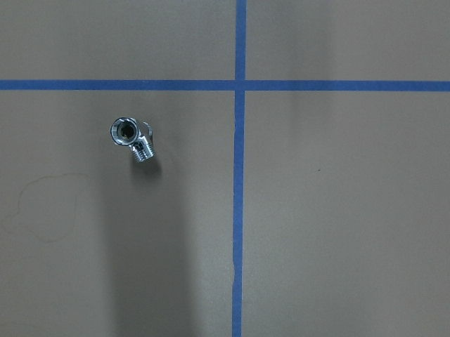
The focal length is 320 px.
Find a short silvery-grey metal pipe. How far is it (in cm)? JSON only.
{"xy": [130, 133], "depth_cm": 28.5}
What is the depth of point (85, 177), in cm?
33.4
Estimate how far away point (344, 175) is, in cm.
33.0
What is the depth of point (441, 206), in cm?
33.2
